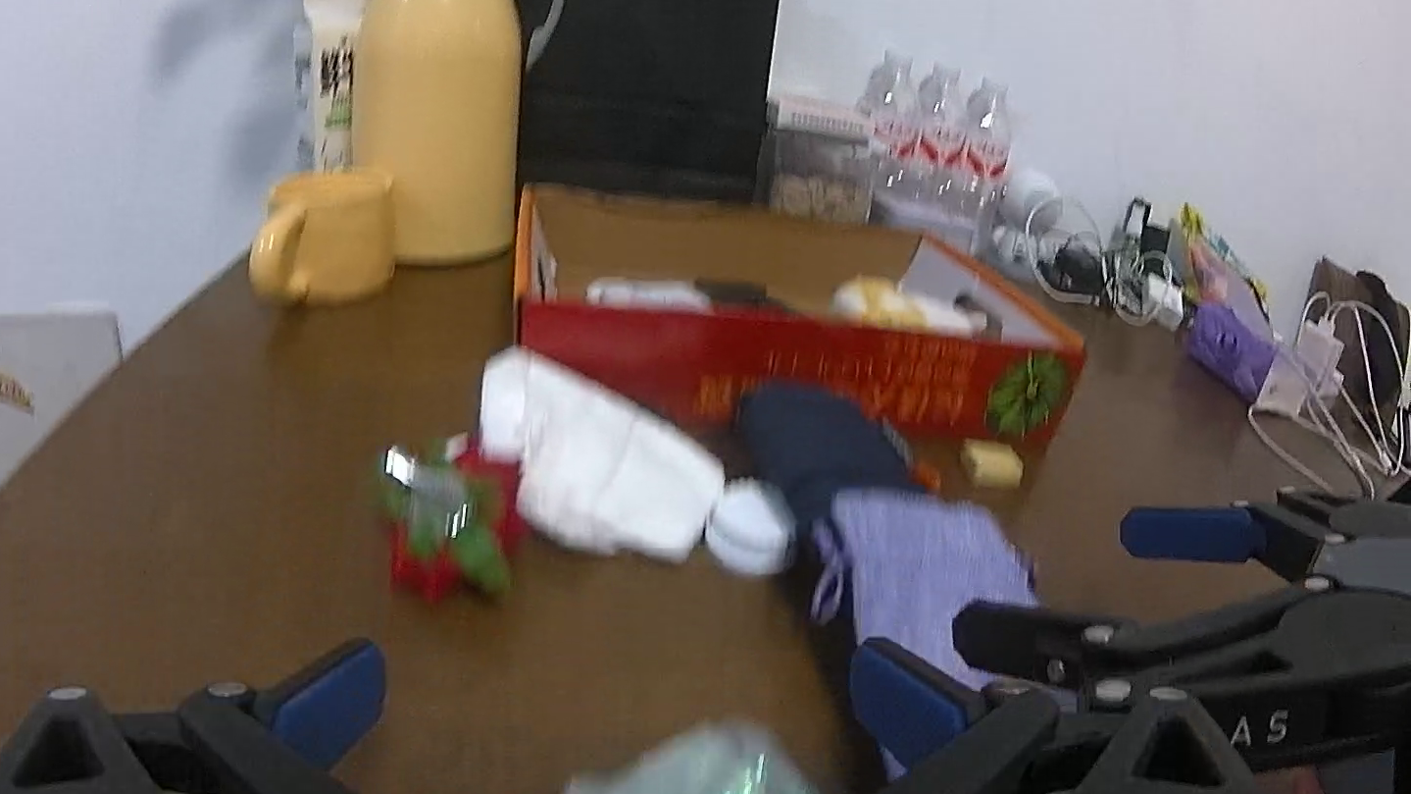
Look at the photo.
<question>Of the two, the yellow mug at column 328, row 233 and the purple striped pouch at column 932, row 576, which is closest to the camera?
A. the purple striped pouch
B. the yellow mug</question>
<answer>A</answer>
<question>Quick check: width of the white cloth at column 598, row 468?
A. 10.6 centimeters
B. 18.3 centimeters</question>
<answer>A</answer>
<question>The black paper bag at column 657, row 46 — depth?
A. 133.2 centimeters
B. 289.4 centimeters
C. 61.3 centimeters</question>
<answer>C</answer>
<question>Need the farther of the white cloth at column 598, row 468 and the yellow thermos at column 441, row 95 from the camera.
A. the yellow thermos
B. the white cloth</question>
<answer>A</answer>
<question>Of the red cardboard box at column 627, row 356 and the red strawberry toy at column 451, row 527, which is a longer way from the camera?
A. the red cardboard box
B. the red strawberry toy</question>
<answer>A</answer>
